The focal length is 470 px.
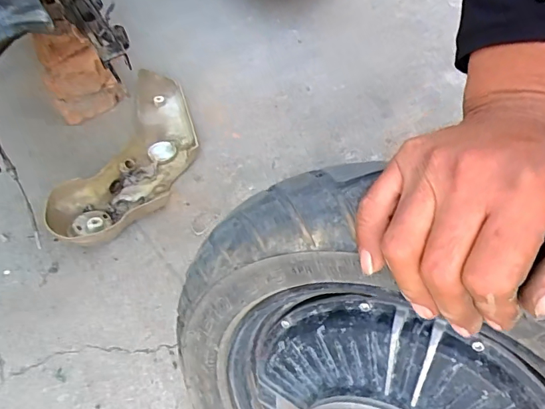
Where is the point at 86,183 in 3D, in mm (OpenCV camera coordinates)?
(-267, -30, 675)

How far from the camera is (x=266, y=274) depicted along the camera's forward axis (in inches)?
11.73

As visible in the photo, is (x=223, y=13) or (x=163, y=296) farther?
(x=223, y=13)

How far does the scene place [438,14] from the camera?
108.0cm

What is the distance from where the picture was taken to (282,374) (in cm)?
35.0

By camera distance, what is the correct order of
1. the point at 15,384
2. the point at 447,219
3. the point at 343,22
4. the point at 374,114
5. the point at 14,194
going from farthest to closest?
the point at 343,22 > the point at 374,114 > the point at 14,194 > the point at 15,384 > the point at 447,219

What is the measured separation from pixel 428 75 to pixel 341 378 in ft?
2.51

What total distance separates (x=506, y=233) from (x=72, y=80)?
2.423ft

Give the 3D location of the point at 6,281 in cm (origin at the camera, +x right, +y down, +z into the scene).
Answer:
(-36.0, 10.4, 63.8)

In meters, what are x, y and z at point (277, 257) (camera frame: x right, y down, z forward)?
(0.003, 0.032, 0.283)

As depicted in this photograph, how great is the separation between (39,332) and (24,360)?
0.04 meters

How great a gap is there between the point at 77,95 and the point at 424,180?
708 mm

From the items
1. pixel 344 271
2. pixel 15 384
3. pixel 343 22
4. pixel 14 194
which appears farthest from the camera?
pixel 343 22

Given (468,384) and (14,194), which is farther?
(14,194)

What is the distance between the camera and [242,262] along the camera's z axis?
0.982 ft

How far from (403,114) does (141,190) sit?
0.48 metres

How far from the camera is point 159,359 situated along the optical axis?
0.57 m

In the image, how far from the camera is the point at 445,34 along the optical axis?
1026 millimetres

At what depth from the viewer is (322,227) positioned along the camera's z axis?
0.27 meters

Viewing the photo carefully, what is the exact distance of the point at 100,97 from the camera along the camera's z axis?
0.81m

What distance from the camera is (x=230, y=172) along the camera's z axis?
29.90 inches

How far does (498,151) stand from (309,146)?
597mm
